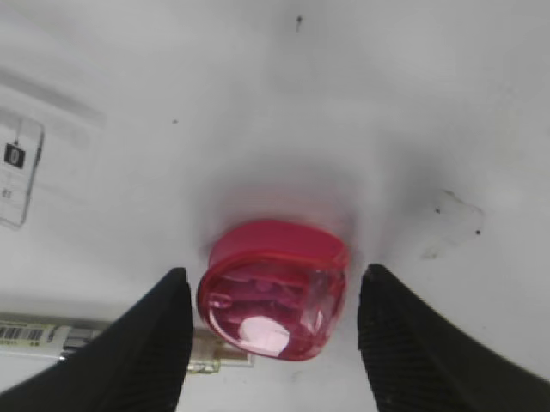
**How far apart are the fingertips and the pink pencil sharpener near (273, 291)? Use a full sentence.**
The separation between the fingertips and the pink pencil sharpener near (273, 291) measures 0.6 cm.

